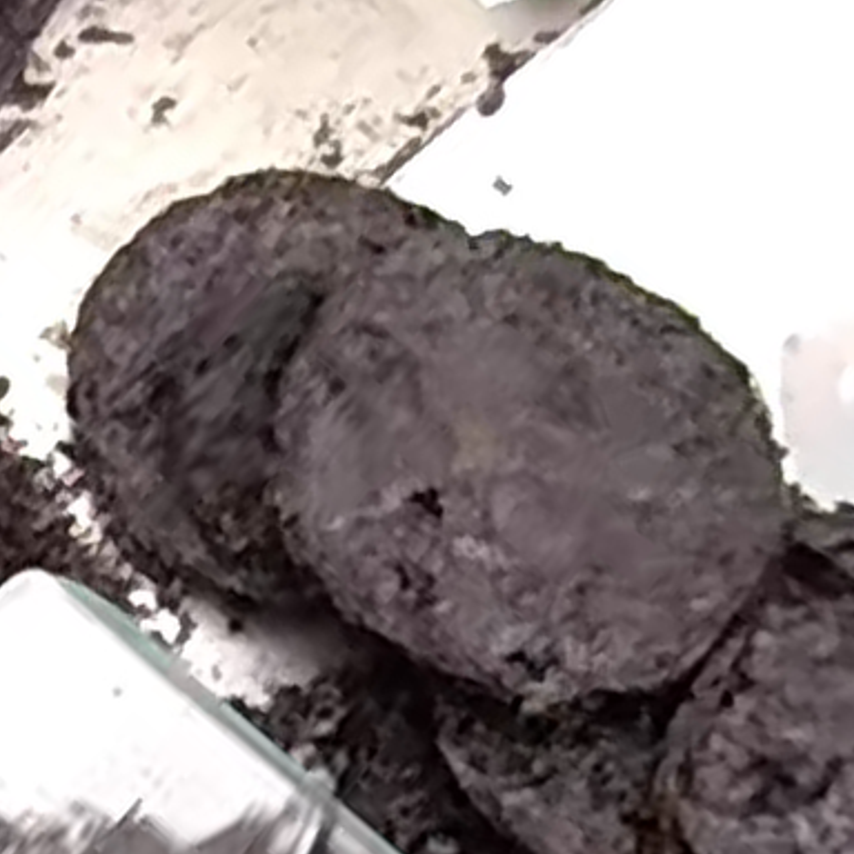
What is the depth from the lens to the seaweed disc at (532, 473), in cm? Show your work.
Opposite edges: (273, 486), (791, 486)
Real size across the line of sight ≈ 20.5 cm
Size in the image = 791 − 273 = 518 px
Focal length ≈ 1600 px
Depth = focal length × real size / size in the image = 1600 × 20.5 / 518 = 63.3 cm
